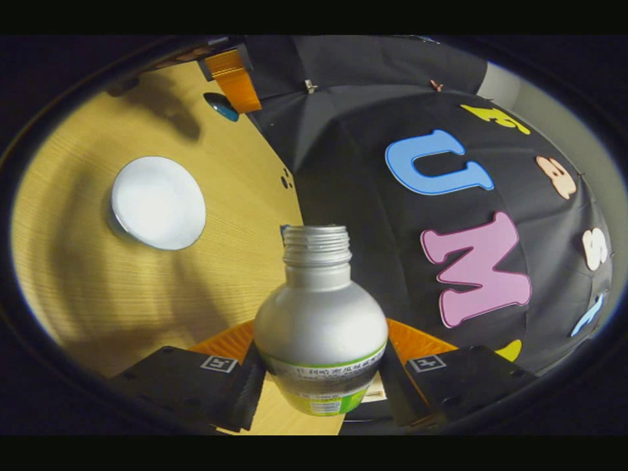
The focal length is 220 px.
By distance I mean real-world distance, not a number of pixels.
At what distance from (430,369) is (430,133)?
90.1 cm

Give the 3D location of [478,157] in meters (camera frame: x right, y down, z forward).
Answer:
(0.643, -0.375, 0.612)

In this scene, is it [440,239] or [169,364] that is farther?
[440,239]

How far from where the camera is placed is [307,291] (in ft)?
0.297

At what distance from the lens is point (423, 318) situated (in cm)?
49.2

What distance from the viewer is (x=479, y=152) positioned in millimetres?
605

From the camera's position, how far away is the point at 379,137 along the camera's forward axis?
2.426ft

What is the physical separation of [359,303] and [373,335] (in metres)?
0.019

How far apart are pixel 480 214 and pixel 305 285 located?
763 mm

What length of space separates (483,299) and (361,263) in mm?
403

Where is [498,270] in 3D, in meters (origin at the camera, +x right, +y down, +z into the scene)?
(0.524, 0.093, 0.432)

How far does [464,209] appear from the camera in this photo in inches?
23.70

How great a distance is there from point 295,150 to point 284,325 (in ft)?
2.916

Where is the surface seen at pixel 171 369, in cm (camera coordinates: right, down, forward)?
(-5.9, 5.9, 5.5)

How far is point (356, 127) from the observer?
2.490 feet

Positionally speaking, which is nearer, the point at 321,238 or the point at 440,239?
the point at 321,238

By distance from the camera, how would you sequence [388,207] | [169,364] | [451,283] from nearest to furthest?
[169,364]
[451,283]
[388,207]

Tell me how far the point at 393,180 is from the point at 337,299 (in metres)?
0.734

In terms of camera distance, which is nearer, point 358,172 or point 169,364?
point 169,364

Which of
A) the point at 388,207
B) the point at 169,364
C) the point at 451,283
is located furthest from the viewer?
the point at 388,207

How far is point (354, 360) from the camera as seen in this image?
0.076 m

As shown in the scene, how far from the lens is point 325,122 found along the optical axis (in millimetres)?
796

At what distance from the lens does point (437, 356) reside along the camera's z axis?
69 millimetres
